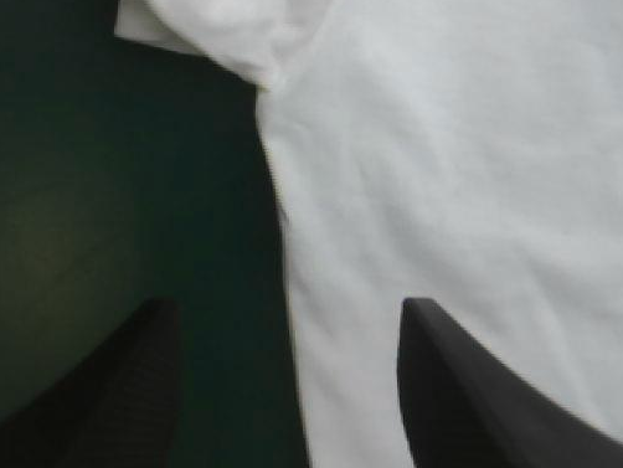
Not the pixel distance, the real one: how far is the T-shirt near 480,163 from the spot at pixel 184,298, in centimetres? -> Just about 10.1 centimeters.
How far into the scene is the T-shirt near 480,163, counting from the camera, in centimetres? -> Roughly 19.1 centimeters from the viewpoint.
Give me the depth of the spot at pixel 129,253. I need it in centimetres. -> Around 19.0 centimeters.
